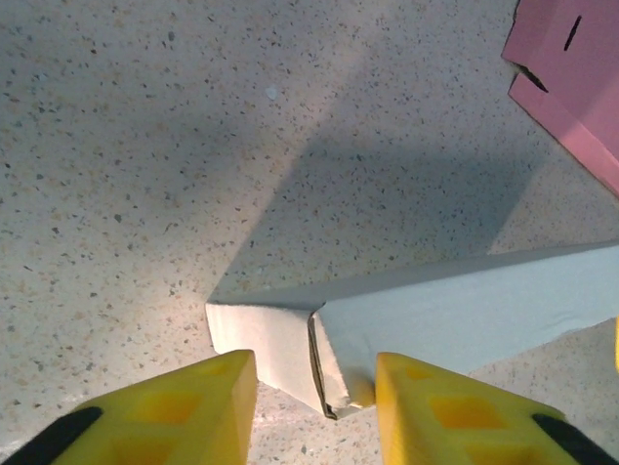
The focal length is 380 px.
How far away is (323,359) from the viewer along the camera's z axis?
0.331 feet

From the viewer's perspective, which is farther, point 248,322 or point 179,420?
point 248,322

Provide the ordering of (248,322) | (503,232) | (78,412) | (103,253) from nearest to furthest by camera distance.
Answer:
(78,412) < (248,322) < (103,253) < (503,232)

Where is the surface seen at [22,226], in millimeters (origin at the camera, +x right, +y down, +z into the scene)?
(-134, -3, 176)

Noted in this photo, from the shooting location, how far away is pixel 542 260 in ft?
0.52

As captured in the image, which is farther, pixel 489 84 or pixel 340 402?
pixel 489 84

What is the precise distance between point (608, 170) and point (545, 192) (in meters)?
0.10

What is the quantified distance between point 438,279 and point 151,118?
0.17m

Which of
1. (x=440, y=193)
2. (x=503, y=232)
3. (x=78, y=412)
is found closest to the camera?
(x=78, y=412)

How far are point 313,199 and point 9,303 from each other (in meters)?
0.17

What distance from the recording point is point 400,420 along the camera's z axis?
66 mm

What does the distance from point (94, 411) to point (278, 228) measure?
0.17m

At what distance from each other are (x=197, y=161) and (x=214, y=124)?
0.02 meters

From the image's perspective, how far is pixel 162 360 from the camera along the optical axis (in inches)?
7.88

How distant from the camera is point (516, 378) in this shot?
32.6cm

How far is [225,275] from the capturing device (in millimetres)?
218

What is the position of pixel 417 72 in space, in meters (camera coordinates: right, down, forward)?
(0.083, -0.123, 0.291)

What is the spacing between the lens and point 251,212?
0.23 m

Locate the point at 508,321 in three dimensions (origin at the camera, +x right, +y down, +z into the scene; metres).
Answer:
(0.074, 0.033, 0.140)

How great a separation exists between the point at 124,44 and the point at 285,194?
0.12 meters

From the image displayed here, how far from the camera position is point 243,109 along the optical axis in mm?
227

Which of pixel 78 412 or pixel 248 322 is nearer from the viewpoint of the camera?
pixel 78 412

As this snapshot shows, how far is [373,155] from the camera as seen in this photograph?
269 mm
